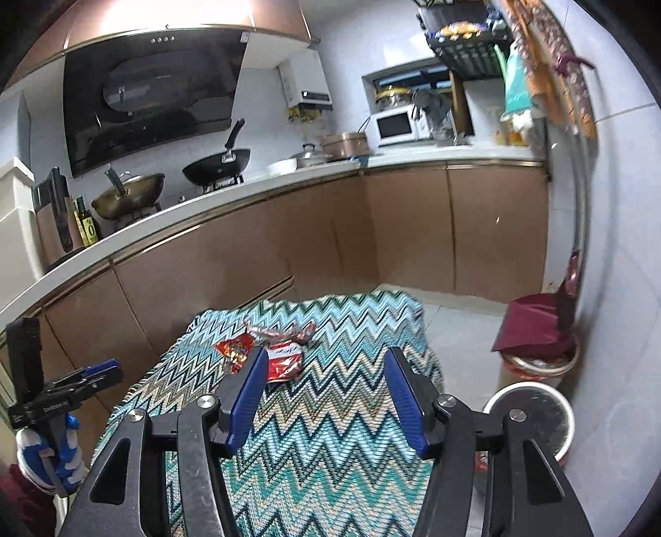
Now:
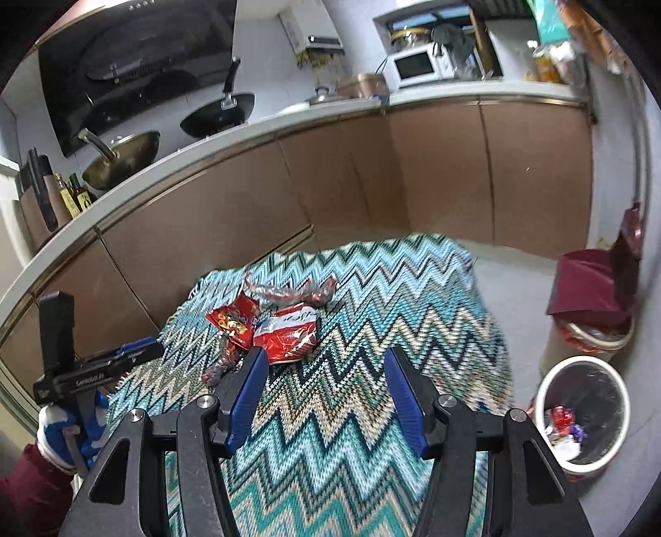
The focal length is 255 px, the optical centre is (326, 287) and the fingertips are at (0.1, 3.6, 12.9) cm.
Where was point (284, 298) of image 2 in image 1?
[275, 336]
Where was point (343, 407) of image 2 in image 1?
[322, 410]
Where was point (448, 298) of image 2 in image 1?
[397, 338]
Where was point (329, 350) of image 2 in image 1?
[311, 374]
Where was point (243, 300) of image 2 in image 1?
[246, 336]
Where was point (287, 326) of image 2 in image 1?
[279, 357]
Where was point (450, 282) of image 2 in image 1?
[400, 327]
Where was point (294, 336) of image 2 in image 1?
[285, 364]
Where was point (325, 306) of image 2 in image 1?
[307, 343]
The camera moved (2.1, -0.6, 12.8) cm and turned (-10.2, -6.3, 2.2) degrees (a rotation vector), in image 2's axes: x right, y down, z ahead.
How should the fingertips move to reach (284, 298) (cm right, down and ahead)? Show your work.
Same point in image 1: (275, 336)
Lens distortion: small
With the camera's turn undone = (275, 336) rotated by (10.2, 6.3, -2.2) degrees = (305, 291)
Disparity in x = 305 - 284 = 21 px
Pixels from centre = 305 - 326 = -21 px
Depth = (focal length * move right - pixels from centre * move ahead) / disparity = (255 * 2.1 - (-21) * 12.8) / 21 = (535.5 - (-268.8)) / 21 = 804.3 / 21 = 38.3 cm
Right of the camera = (x - centre x) * depth / focal length = (284 - 326) * 38.3 / 255 = -6.3 cm
Down from the camera = (y - centre y) * depth / focal length = (298 - 287) * 38.3 / 255 = 1.7 cm
From the fingertips = (right, down, depth) - fingertips = (-6.3, 1.7, 38.3) - (0.1, 3.6, 12.9) = (-6.4, -1.9, 25.4) cm
If I closed now, would that point be between the fingertips? no
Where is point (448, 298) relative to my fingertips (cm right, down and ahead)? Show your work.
Same point in image 1: (397, 338)
Lens distortion: too large to triangulate
Depth ~ 30.4 cm
Right of the camera ~ 15.8 cm
Down from the camera ~ 1.4 cm
From the fingertips = (right, down, depth) - fingertips = (15.8, 1.4, 30.4) - (0.1, 3.6, 12.9) = (15.7, -2.2, 17.5) cm
If I closed now, would that point be between the fingertips? no
